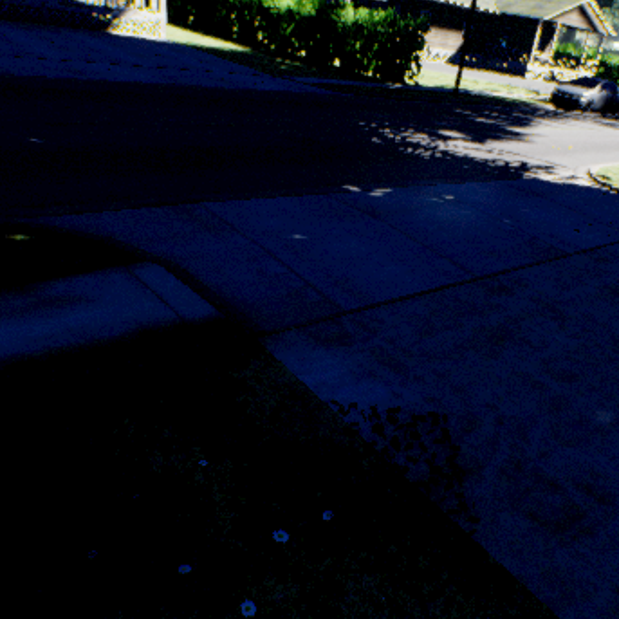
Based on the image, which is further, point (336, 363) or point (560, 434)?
point (336, 363)

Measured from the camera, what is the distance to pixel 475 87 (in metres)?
30.3

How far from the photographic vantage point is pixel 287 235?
733 cm

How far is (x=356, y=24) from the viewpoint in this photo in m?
26.0

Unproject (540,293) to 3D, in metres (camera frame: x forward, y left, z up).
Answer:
(6.74, -2.85, 0.20)

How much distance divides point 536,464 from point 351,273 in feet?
10.5

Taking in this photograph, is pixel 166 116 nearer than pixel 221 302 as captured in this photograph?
No

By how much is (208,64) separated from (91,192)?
53.1ft

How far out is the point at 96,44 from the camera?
22614 millimetres

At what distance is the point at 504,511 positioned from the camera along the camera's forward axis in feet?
12.0

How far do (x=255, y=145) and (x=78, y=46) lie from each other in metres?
13.5

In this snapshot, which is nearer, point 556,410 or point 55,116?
point 556,410

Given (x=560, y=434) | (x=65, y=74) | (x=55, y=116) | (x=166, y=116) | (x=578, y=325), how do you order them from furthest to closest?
(x=65, y=74) > (x=166, y=116) > (x=55, y=116) > (x=578, y=325) > (x=560, y=434)

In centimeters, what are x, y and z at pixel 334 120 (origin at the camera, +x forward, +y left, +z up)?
(1528, -75, 509)

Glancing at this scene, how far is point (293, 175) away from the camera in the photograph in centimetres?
991

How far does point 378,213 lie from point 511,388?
4.26 m

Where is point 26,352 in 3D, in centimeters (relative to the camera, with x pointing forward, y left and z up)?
(459, 202, -30)

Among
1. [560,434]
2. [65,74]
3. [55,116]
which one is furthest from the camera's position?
[65,74]

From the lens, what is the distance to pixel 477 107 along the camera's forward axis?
73.9 feet

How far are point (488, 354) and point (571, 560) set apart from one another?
228 cm

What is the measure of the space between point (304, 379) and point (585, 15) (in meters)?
51.8

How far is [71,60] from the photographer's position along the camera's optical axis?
18040mm

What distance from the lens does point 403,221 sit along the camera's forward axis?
8.32 m
